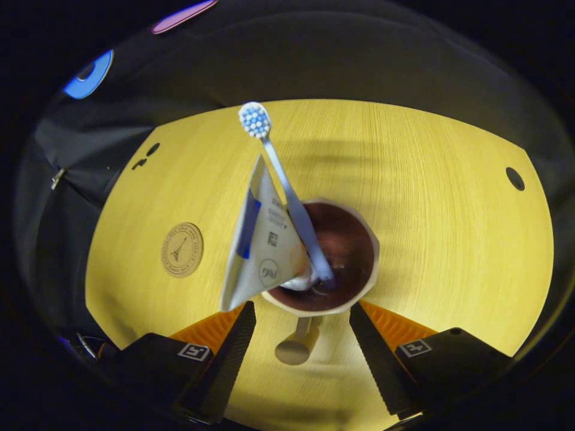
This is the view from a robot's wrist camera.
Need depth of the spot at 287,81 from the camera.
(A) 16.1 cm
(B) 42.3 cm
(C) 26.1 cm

(C) 26.1 cm

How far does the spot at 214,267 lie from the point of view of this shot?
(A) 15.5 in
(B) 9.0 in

(B) 9.0 in

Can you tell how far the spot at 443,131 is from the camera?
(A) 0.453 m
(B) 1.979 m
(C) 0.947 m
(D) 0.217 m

(D) 0.217 m

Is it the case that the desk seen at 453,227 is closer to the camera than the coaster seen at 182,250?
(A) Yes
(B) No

(A) Yes

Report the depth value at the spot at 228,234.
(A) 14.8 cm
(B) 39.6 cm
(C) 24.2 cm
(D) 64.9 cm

(C) 24.2 cm

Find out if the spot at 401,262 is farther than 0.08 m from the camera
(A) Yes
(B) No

(A) Yes

